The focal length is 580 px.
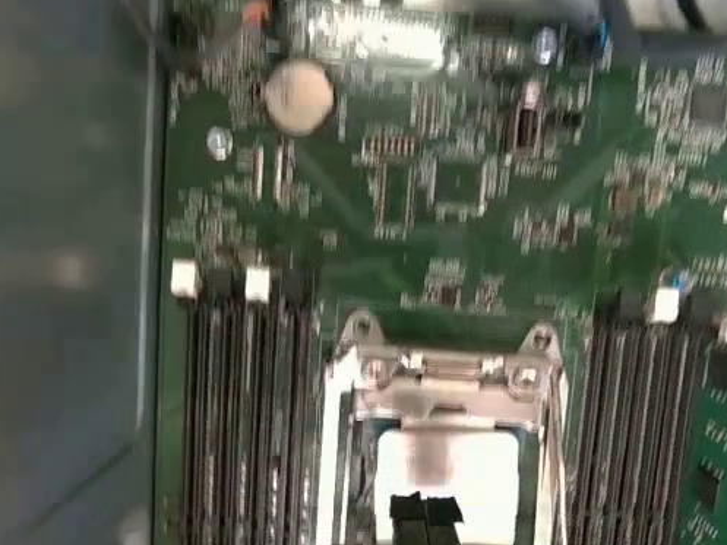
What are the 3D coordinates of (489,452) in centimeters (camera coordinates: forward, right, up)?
(17.3, 3.8, -5.5)

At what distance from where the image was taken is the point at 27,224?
0.119 metres

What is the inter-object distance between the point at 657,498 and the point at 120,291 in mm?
176

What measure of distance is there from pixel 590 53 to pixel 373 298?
9.8cm

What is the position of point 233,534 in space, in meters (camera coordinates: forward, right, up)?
(0.185, -0.042, -0.085)

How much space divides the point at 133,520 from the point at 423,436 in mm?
95

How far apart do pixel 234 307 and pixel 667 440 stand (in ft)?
0.463

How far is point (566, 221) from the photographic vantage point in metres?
0.177

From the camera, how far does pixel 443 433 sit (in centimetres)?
17.3

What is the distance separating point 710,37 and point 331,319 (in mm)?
140

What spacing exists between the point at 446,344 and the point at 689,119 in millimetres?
102

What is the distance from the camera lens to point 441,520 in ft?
0.452

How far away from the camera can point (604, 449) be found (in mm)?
178

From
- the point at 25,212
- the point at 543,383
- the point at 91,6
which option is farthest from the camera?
the point at 543,383

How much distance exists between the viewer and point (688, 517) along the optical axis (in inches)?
6.69

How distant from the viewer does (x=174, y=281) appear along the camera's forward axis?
0.537 ft

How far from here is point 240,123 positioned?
17.9 centimetres

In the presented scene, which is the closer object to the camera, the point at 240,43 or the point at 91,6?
the point at 91,6

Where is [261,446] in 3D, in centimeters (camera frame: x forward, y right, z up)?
(18.3, -3.2, -5.5)

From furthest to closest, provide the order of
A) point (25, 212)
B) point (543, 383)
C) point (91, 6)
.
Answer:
1. point (543, 383)
2. point (91, 6)
3. point (25, 212)

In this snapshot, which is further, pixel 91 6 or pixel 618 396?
pixel 618 396

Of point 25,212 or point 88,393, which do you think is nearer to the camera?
point 25,212

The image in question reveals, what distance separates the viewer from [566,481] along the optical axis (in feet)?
0.590
